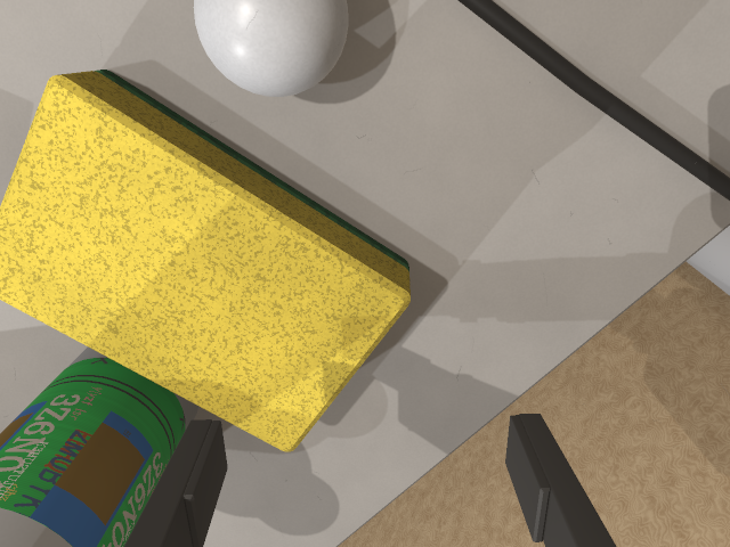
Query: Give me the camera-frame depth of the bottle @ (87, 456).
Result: around 15.1 cm
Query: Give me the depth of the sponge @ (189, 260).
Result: around 15.7 cm
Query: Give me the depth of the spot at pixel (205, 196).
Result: around 14.9 cm
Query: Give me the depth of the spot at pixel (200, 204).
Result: around 15.0 cm
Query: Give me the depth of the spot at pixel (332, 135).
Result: around 16.8 cm
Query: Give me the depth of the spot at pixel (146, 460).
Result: around 16.8 cm
